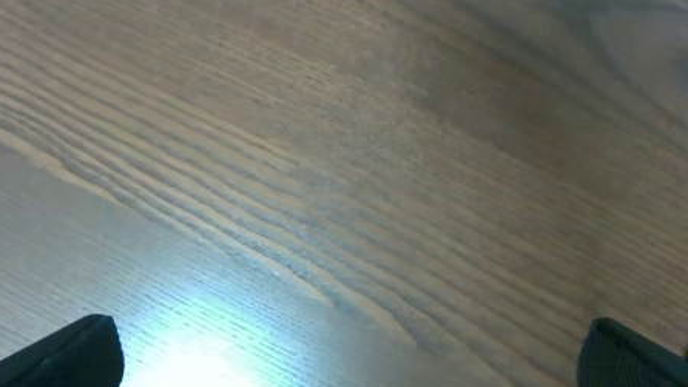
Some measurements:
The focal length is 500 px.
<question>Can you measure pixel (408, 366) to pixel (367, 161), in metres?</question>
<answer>Straight-line distance, pixel (408, 366) to pixel (367, 161): 0.137 metres.</answer>
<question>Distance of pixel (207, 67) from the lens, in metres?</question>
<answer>The z-distance from the camera to pixel (207, 67) is 0.336 metres.</answer>
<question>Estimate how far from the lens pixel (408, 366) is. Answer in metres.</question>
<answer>The estimated depth of pixel (408, 366) from the camera is 0.332 metres.</answer>
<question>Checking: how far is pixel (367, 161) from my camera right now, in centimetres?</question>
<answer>The distance from the camera to pixel (367, 161) is 33.6 centimetres.</answer>
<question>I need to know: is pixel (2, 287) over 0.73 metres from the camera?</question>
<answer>no</answer>
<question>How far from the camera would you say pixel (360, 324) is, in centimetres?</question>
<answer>From the lens, pixel (360, 324) is about 33.3 centimetres away.</answer>
